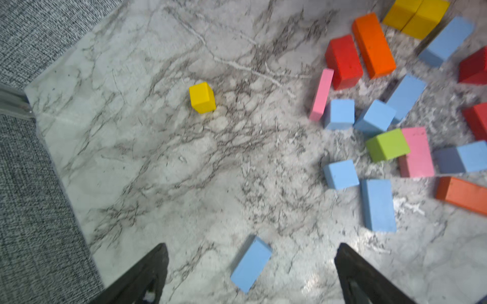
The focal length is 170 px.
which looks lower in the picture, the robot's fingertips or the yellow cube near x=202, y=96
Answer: The robot's fingertips
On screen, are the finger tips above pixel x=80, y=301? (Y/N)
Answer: Y
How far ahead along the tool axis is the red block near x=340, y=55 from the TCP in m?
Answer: 0.198m
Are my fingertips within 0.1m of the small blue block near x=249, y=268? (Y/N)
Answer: N
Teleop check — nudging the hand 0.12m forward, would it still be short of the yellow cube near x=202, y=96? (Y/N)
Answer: Y
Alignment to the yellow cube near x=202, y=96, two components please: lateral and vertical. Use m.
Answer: Left 0.069m, up 0.046m
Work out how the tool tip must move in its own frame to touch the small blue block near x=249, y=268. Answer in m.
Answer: Right 0.001m, down 0.134m, forward 0.071m
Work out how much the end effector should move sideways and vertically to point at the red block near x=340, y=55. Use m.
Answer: Right 0.123m, up 0.096m
